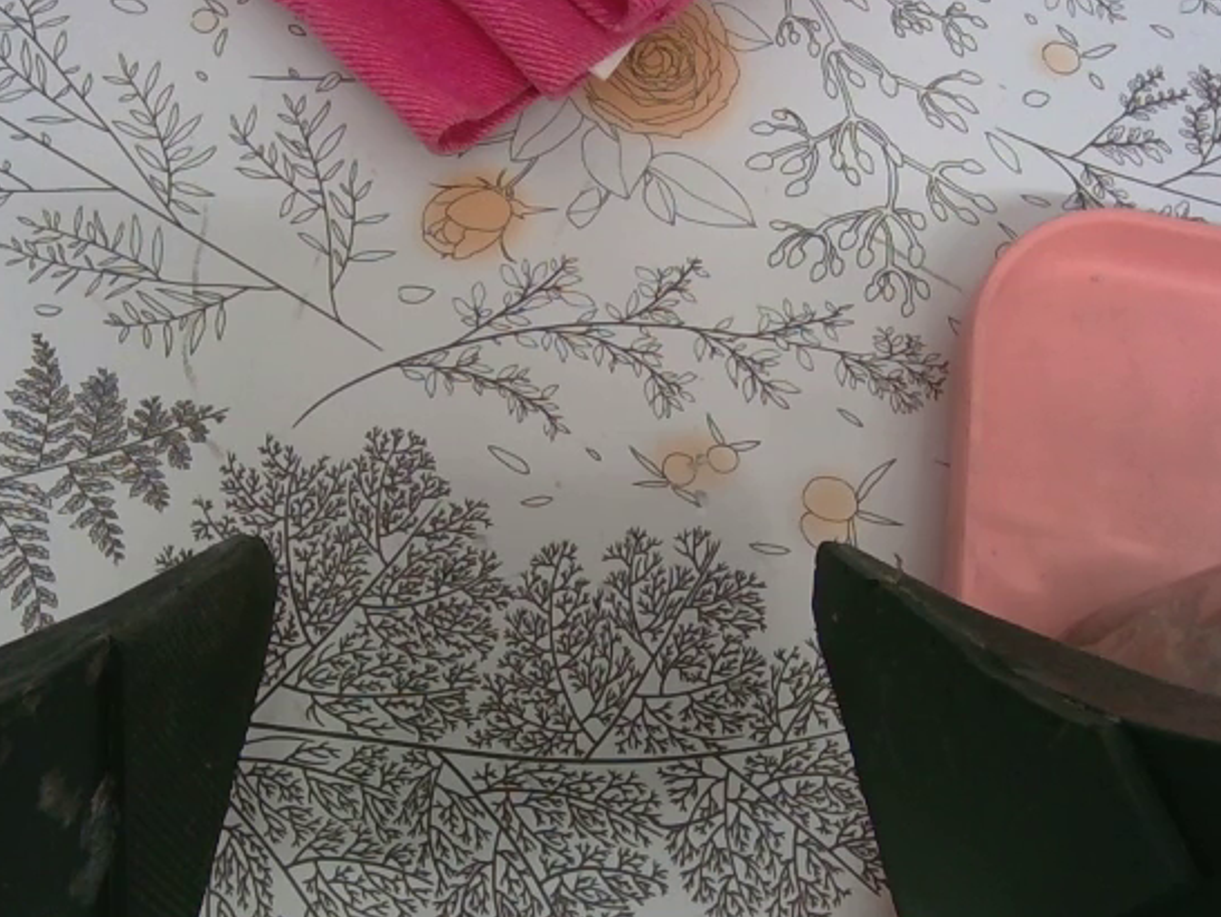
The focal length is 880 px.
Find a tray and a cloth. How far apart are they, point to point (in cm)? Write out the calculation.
Tray: pixel (1101, 403), depth: about 17.7 cm
Cloth: pixel (499, 1), depth: about 16.6 cm
Offset across the image: about 14.4 cm
Depth offset = 17.7 - 16.6 = 1.1 cm
Total distance = sqrt(offset across the image^2 + depth offset^2) = sqrt(14.4^2 + 1.1^2) = 14.4 cm
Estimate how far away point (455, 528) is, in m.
0.17
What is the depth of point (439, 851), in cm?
15.2
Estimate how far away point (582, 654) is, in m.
0.16
